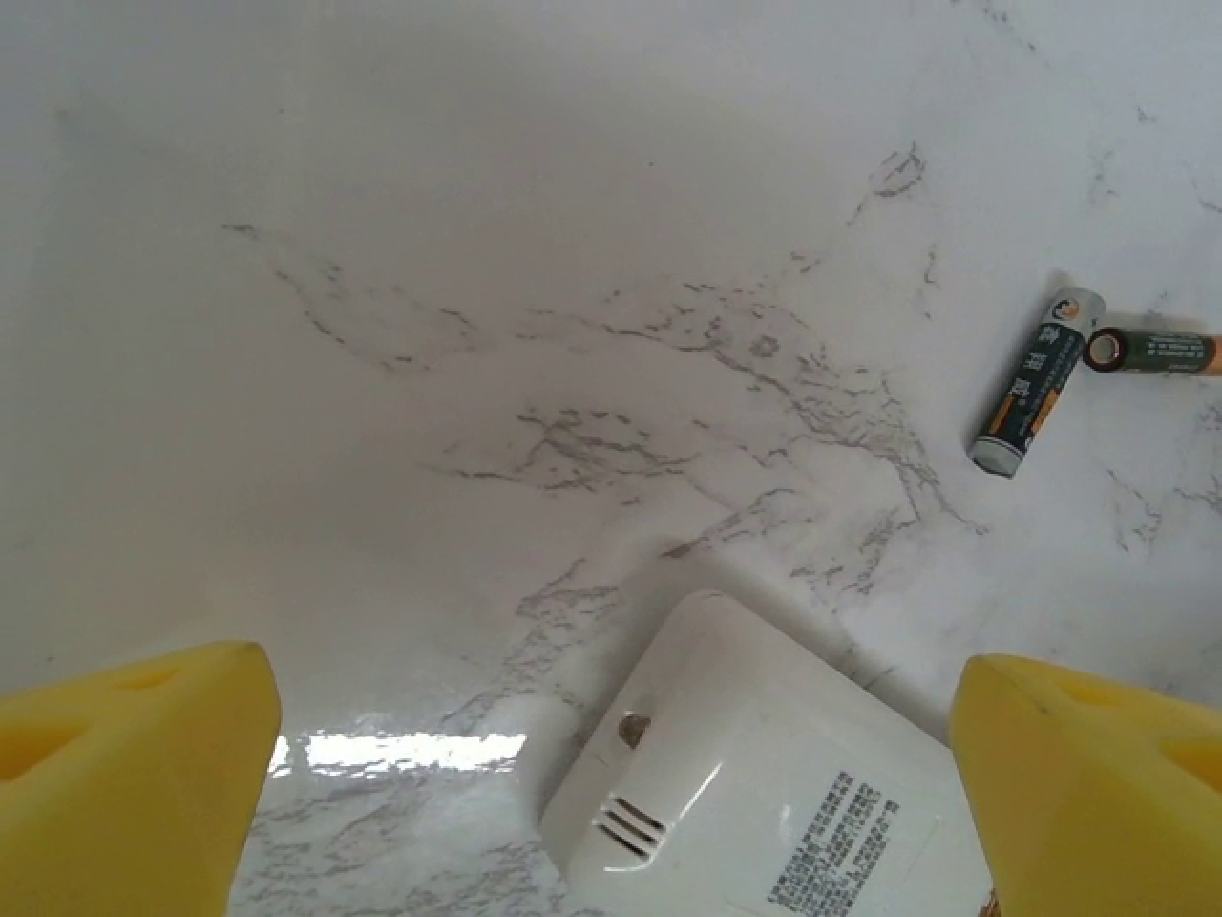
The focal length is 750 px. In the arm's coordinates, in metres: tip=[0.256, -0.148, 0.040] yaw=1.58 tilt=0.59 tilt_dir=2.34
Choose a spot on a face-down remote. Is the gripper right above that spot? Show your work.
Face-down remote: pixel (764, 805)
Where the gripper would land: (534, 613)
Offset right in the image ≈ 0.034 m
Offset up in the image ≈ -0.033 m
Image right, in the arm's axes = (cos(yaw), sin(yaw)) = (cos(1.58), sin(1.58)) = (-0.009, 1.000)
Image up, in the arm's axes = (-sin(yaw), cos(yaw)) = (-1.000, -0.009)
Move = offset right × image right + offset up × image up = 0.034 × (-0.009, 1.000) + (-0.033) × (-1.000, -0.009) = (0.033, 0.034) m
Goal = tip + move = (0.256, -0.148) + (0.033, 0.034) = (0.289, -0.114) m
Distance to move = √(0.033² + 0.034²) = 0.047 m
Lined up (within 0.02 m)? 0.047 ≥ 0.02, so no
